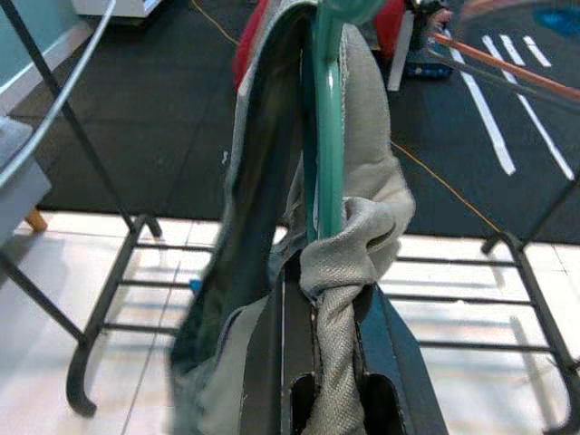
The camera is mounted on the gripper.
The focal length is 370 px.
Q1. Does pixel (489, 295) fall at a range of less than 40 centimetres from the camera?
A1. No.

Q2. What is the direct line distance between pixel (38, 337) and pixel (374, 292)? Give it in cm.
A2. About 95.4 centimetres.

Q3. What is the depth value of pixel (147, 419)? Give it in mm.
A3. About 722 millimetres.

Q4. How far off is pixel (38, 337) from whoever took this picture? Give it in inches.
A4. About 31.4 inches.

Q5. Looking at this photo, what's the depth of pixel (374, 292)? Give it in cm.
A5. About 8.1 centimetres.

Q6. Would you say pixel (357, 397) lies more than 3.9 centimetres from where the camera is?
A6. Yes.

